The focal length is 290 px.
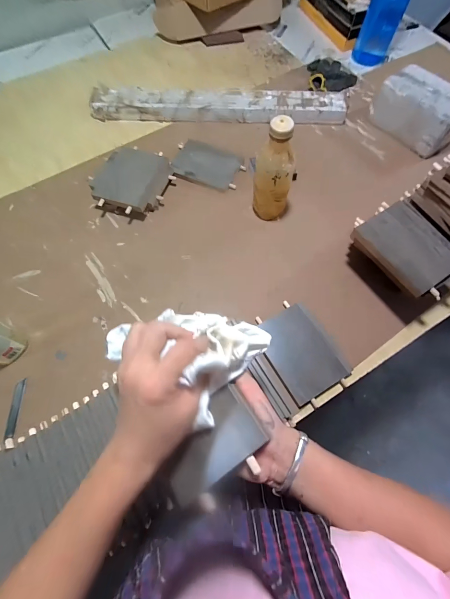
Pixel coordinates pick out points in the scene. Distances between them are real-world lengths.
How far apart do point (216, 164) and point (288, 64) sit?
0.499 meters

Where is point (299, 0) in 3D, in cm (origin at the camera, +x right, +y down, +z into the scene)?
(27.7, -112.1, 106.7)

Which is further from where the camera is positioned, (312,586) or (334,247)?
(334,247)

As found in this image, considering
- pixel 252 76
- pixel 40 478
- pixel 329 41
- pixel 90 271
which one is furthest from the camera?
pixel 329 41

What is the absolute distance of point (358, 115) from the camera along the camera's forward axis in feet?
2.572

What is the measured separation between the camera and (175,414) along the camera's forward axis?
25.2 cm

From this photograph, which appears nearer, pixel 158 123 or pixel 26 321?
pixel 26 321

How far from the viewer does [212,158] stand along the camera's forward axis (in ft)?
2.282

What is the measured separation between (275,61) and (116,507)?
3.805 ft

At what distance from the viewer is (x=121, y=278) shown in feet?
1.909

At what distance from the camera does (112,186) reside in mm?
611

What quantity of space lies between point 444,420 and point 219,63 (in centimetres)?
223.7

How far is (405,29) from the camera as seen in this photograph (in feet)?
3.327

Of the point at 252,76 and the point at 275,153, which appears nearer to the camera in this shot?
the point at 275,153

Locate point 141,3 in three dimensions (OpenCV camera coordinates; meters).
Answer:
(-0.303, -1.077, 1.037)

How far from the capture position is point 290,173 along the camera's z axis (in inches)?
20.59

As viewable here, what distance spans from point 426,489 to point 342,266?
5.736 feet

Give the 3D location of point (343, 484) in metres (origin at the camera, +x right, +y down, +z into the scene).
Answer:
(0.109, 0.171, 0.263)

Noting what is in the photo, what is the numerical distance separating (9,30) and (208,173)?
0.882 m

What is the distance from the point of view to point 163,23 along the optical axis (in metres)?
0.917

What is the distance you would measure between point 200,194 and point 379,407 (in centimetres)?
140.2

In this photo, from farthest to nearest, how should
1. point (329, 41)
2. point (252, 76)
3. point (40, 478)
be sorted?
point (329, 41) → point (252, 76) → point (40, 478)

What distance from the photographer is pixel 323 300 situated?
1.845ft
